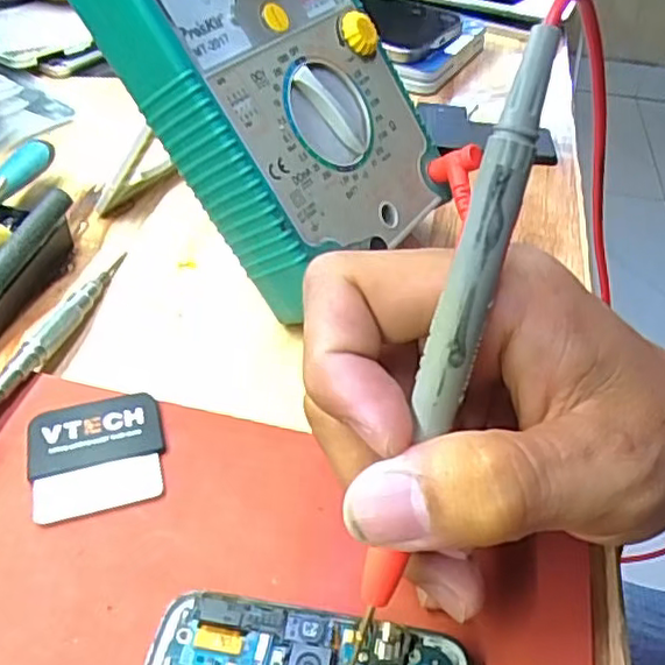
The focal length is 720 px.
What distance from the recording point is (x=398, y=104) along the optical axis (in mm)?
297

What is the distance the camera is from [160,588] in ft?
0.646

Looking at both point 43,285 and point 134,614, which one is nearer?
point 134,614

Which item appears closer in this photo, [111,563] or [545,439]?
[545,439]

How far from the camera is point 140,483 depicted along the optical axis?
0.718ft

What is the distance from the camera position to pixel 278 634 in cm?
18.3

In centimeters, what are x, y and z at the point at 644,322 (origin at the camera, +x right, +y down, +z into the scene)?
(71.7, -2.4, 162.3)

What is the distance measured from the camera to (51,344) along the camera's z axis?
25.9 centimetres

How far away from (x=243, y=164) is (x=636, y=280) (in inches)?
64.75

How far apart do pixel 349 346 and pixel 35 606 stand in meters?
0.112

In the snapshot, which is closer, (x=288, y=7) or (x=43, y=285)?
(x=288, y=7)

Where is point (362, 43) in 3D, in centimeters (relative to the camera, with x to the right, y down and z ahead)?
(1.2, -11.6, 28.3)

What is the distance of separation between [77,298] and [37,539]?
0.101m

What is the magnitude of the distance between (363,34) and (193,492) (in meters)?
0.186

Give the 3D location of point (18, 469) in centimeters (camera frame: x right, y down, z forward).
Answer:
(-9.4, 4.1, 22.2)

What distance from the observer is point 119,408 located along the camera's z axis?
238 millimetres

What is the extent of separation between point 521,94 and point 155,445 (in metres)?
0.153

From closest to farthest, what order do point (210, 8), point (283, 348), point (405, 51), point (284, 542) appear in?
point (284, 542) → point (210, 8) → point (283, 348) → point (405, 51)

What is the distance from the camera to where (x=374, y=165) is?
281 millimetres

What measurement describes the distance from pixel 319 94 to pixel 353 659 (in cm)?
18.8

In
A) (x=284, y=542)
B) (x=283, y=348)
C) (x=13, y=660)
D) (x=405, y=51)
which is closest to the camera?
(x=13, y=660)

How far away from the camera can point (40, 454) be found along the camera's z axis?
0.736 ft

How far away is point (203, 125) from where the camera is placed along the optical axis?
233 mm
